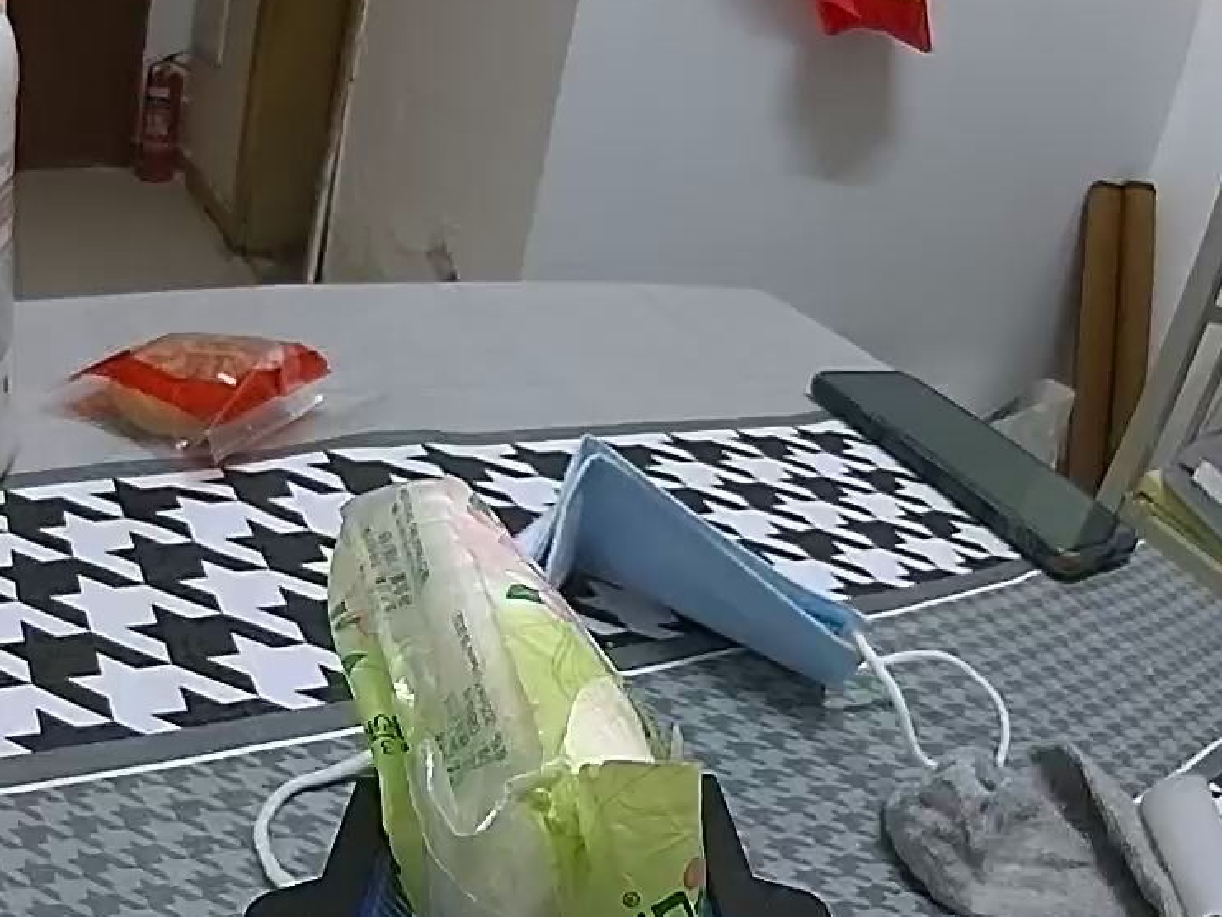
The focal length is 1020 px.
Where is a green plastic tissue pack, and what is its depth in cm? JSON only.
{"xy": [540, 820], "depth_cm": 10.0}
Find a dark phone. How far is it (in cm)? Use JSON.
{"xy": [952, 447], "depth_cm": 43.8}
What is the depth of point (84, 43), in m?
3.076
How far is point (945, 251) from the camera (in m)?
1.787
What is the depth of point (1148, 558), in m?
0.412
